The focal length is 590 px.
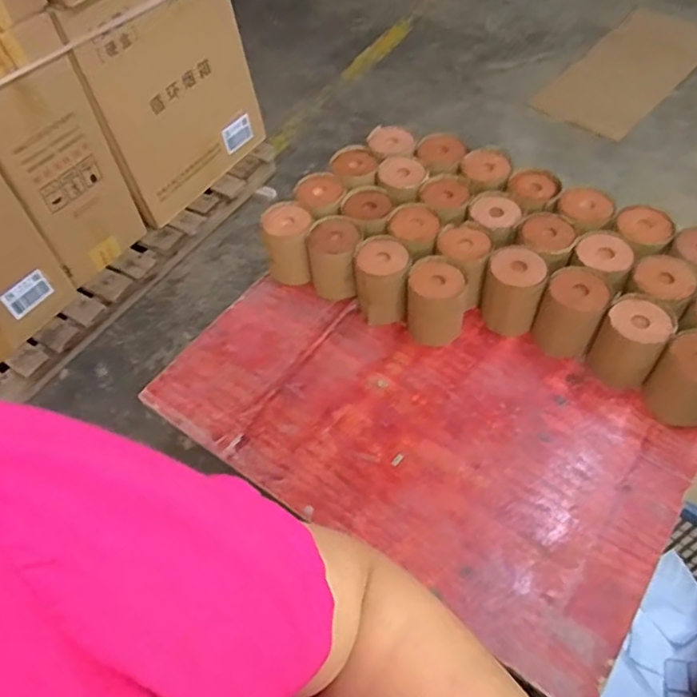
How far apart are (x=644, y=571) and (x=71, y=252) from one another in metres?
1.33

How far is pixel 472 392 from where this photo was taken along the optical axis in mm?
845

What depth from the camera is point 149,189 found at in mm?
1523

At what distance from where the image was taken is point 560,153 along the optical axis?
184.4 cm

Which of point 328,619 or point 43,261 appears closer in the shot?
point 328,619

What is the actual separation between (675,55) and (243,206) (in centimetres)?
154.9

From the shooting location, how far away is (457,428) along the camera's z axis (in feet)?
2.67

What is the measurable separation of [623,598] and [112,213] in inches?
52.75

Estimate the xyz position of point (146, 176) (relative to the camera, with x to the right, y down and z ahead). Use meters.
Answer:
(-0.513, -0.438, 1.505)

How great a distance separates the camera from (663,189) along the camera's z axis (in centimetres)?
167.1

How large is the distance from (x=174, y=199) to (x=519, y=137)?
1.10 metres

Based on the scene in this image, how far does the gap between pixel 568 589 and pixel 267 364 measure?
1.650ft

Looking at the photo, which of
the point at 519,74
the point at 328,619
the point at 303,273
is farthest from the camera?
the point at 519,74

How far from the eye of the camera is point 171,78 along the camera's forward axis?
4.759 feet

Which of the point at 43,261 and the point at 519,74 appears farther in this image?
the point at 519,74

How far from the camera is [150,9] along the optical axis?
133.7 cm

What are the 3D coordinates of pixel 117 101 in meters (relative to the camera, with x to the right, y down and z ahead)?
(-0.529, -0.568, 1.359)

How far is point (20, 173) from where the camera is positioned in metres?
1.22

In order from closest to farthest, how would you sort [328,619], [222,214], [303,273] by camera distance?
[328,619] → [303,273] → [222,214]

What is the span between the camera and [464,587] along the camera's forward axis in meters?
0.70

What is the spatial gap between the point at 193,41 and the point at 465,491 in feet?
4.19

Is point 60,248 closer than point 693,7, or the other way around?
point 60,248

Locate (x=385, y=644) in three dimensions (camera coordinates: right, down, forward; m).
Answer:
(0.017, 0.135, 0.269)
